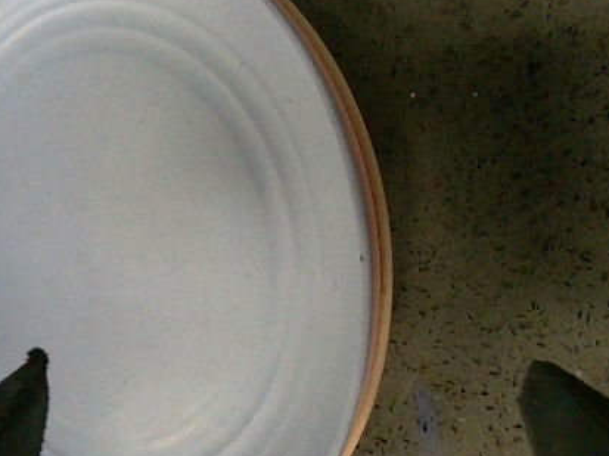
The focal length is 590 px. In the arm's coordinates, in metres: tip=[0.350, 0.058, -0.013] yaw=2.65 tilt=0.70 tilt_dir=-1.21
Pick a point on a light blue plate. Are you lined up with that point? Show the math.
Light blue plate: pixel (99, 226)
Spot straight below the gripper: (362, 332)
Gap right in the image ~ -0.099 m
Gap up in the image ~ 0.020 m
Image right, in the arm's axes = (cos(yaw), sin(yaw)) = (cos(2.65), sin(2.65)) = (-0.882, 0.472)
Image up, in the arm's axes = (-sin(yaw), cos(yaw)) = (-0.472, -0.882)
Move = gap right * image right + gap up * image up = -0.099 * (-0.882, 0.472) + 0.020 * (-0.472, -0.882) = (0.078, -0.064) m
New position = tip + move = (0.350, 0.058) + (0.078, -0.064) = (0.428, -0.006) m
Length of the move = sqrt(0.078**2 + (-0.064)**2) = 0.101 m
Lined up (within 0.02 m)? 0.101 >= 0.02, so no
